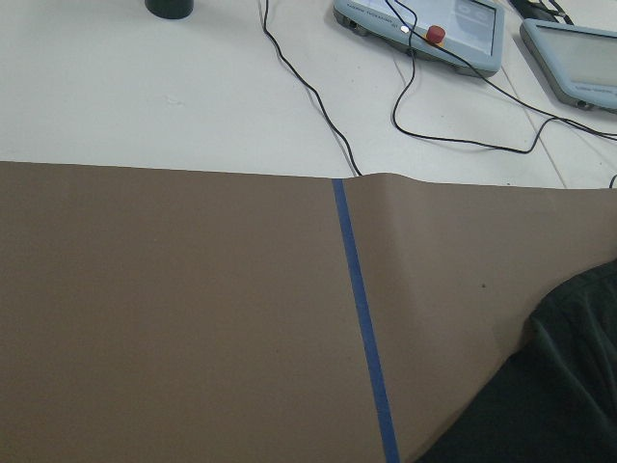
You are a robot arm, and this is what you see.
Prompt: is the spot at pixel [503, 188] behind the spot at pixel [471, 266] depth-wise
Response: yes

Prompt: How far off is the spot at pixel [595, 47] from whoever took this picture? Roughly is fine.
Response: About 34 in from the camera.

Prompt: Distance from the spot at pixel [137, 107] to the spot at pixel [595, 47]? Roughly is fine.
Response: Roughly 34 in in a straight line.

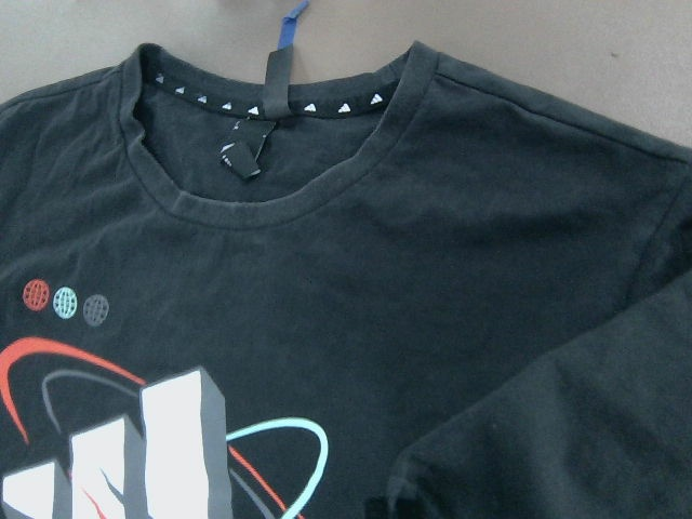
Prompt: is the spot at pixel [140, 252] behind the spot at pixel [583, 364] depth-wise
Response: yes

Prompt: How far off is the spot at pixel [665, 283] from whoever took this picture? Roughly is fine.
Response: About 8 in from the camera.

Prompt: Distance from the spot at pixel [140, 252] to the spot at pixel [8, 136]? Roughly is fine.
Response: Roughly 6 in in a straight line.

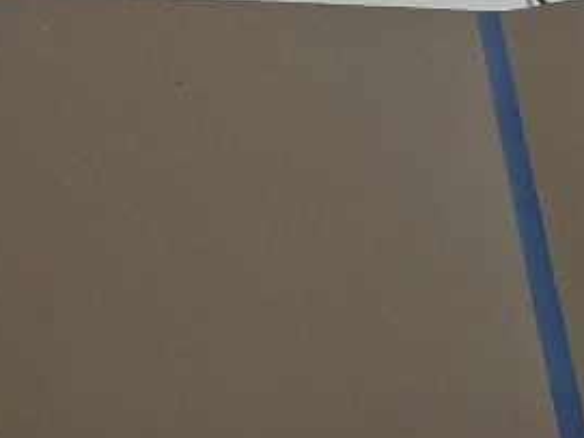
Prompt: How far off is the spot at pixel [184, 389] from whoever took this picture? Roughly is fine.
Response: About 13 in from the camera.

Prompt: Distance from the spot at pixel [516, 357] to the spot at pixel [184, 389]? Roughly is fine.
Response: Roughly 4 in in a straight line.

